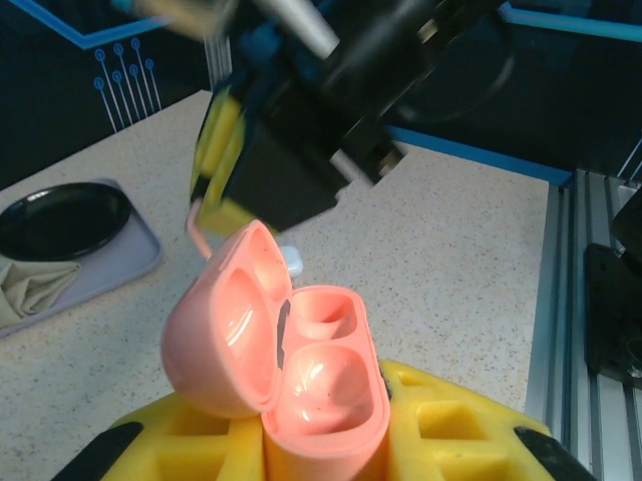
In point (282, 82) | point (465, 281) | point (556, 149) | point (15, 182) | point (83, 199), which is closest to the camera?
point (282, 82)

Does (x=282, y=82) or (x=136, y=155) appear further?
(x=136, y=155)

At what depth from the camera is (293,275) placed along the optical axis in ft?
1.452

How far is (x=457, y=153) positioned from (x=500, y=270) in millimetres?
297

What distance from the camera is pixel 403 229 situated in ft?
1.700

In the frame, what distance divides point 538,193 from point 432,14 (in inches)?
20.45

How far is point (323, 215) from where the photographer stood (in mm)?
534

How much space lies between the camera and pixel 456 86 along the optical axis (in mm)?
670

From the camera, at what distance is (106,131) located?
0.674 metres

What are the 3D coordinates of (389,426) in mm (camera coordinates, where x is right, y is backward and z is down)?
(11, -61, 30)

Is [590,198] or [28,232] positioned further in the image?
[590,198]

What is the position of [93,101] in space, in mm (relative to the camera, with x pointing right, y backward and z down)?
(-373, -635, -227)

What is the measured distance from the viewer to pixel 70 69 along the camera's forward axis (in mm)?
587

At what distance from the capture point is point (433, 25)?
165 mm

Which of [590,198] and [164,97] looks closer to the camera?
[590,198]

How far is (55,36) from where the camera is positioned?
55.5 centimetres

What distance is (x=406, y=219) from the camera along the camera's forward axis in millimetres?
535

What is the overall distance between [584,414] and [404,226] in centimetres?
27.8

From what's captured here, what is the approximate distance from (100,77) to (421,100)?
1.808 feet

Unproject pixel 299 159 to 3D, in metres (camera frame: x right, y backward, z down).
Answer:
(-0.009, -0.172, -0.035)

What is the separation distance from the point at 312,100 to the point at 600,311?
417 mm

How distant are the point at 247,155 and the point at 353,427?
0.403 ft

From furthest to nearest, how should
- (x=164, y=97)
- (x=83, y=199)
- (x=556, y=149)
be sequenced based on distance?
(x=164, y=97)
(x=556, y=149)
(x=83, y=199)
